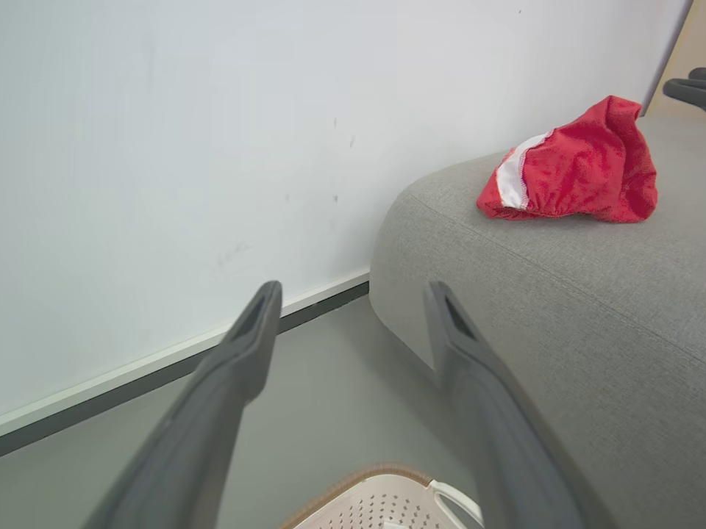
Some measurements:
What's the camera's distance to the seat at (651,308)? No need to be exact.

320 mm.

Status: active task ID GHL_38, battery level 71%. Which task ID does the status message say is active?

The active task ID is GHL_38.

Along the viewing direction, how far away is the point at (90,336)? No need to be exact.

498 mm.

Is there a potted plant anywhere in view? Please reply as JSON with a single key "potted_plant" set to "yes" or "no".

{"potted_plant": "no"}

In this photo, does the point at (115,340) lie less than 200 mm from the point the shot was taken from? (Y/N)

N.

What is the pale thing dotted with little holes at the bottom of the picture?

It looks like a basket with a handle.

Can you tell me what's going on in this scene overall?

A crumpled piece of red fabric with a white band lies on a grey upholstered piece of furniture beside a plain white wall. Below it, a pale basket with small holes is partly visible on the grey floor. Two dark gripper fingers reach into the view from the bottom.

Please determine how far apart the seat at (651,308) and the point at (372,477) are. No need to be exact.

319 mm.

